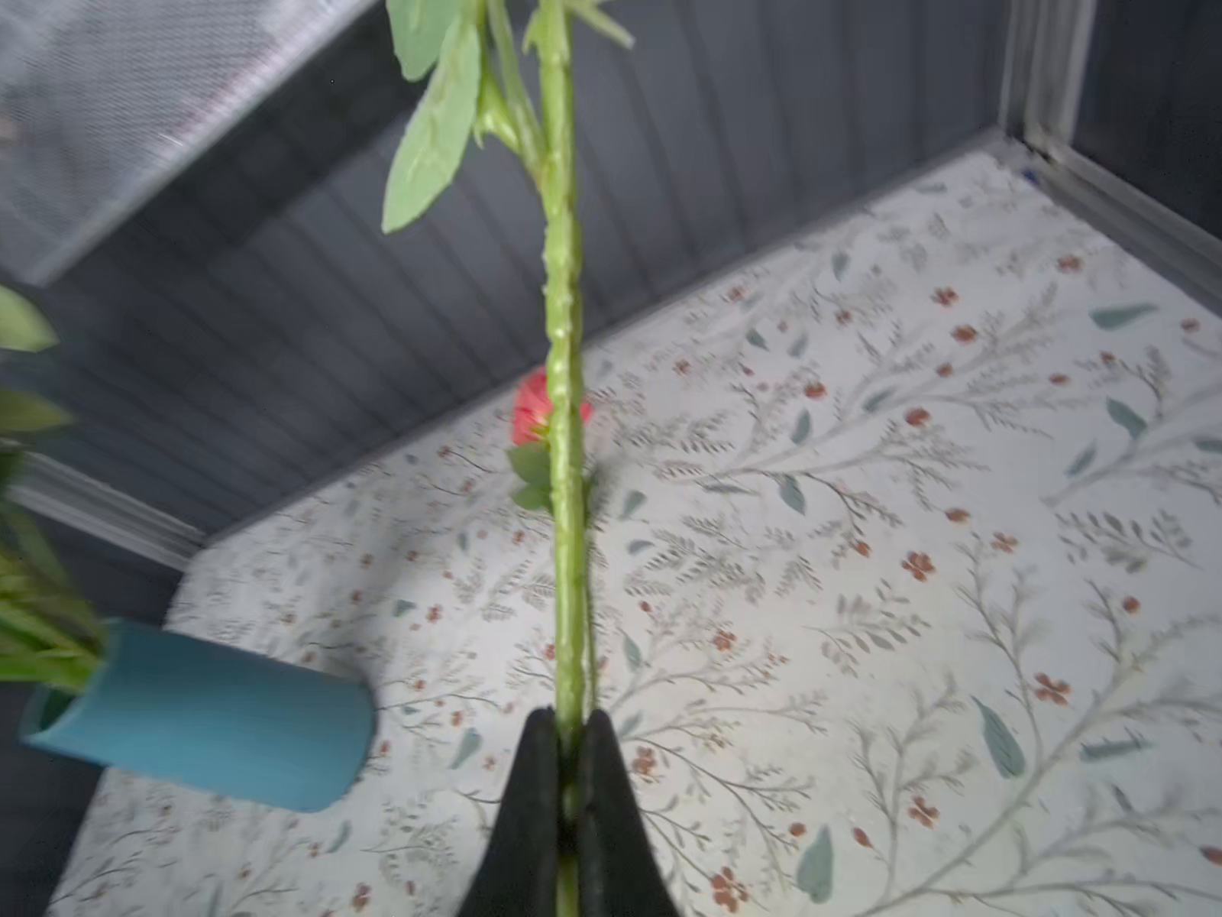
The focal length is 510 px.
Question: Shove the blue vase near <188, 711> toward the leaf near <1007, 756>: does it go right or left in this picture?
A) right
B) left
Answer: A)

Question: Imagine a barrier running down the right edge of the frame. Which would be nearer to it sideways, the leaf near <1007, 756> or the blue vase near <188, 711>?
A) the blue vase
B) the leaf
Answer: B)

